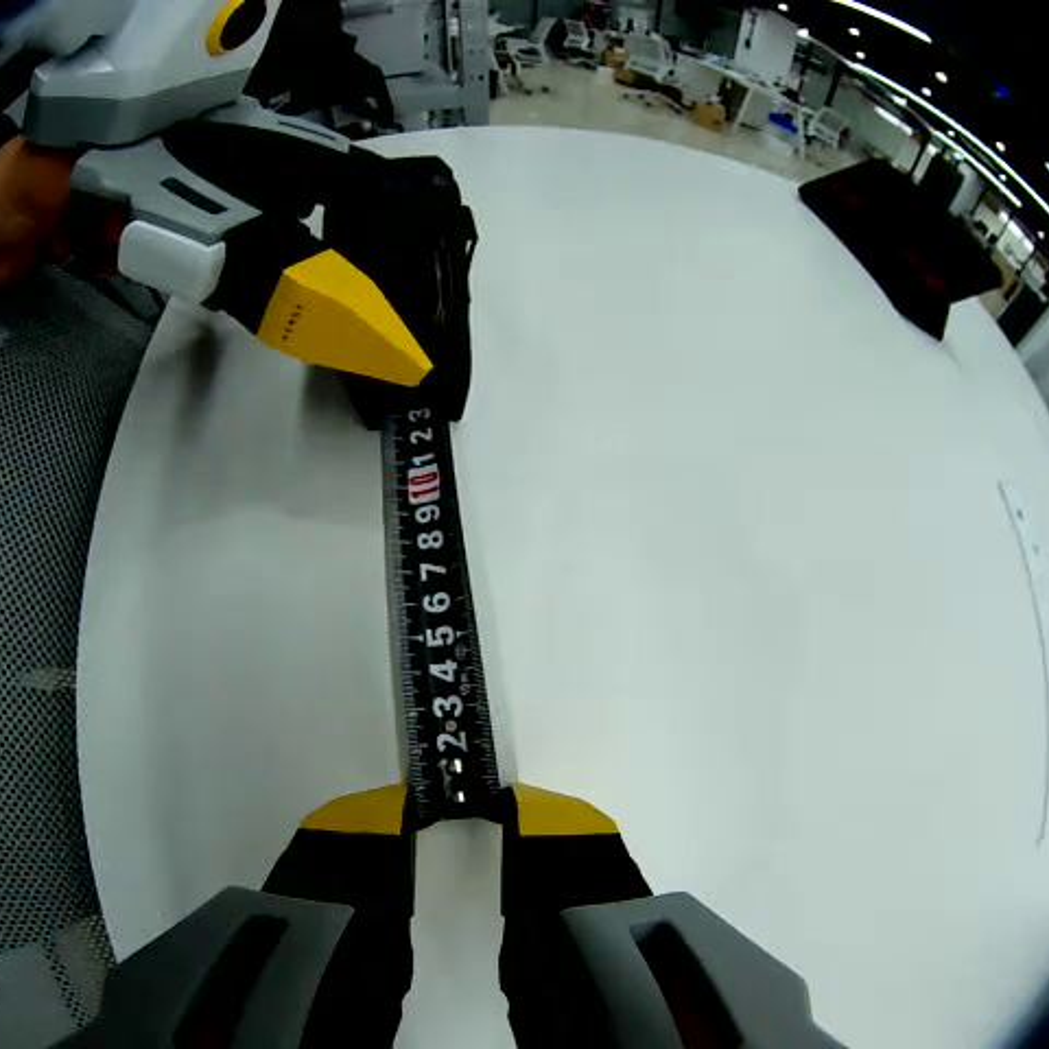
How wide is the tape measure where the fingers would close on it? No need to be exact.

About 2 centimetres.

